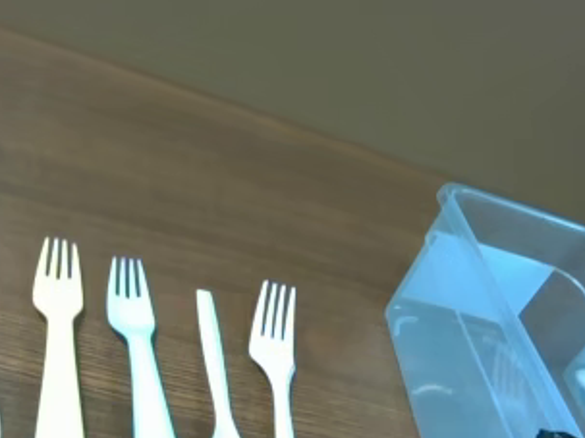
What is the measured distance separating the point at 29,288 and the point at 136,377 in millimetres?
77

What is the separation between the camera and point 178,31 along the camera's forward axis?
56.4 cm

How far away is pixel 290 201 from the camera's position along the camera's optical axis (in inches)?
19.76

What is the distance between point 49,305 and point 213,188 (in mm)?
185

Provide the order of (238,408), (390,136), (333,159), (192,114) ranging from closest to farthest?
1. (238,408)
2. (192,114)
3. (333,159)
4. (390,136)

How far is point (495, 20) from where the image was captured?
58.1 centimetres

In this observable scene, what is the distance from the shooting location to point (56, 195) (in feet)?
1.279

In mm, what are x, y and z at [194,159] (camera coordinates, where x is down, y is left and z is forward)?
(-47, 79, 495)

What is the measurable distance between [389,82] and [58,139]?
0.316 m

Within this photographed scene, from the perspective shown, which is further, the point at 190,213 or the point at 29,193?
the point at 190,213

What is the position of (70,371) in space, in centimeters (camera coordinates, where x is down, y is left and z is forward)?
(7.2, 10.5, 28.5)

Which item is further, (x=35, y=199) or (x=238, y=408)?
(x=35, y=199)

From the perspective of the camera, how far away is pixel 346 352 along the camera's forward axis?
0.384m

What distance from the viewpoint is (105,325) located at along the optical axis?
1.053ft

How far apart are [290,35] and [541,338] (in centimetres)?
33.0

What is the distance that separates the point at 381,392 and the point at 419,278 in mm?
73

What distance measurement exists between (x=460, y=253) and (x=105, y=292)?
7.72 inches

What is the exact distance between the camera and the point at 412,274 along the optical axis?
40.3 cm

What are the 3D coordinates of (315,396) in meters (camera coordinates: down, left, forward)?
(0.097, -0.012, 0.343)

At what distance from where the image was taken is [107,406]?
0.283 metres

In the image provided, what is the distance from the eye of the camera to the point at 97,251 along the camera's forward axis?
36.4 centimetres

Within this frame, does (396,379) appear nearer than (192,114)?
Yes

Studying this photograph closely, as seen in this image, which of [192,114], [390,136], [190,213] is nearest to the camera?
[190,213]
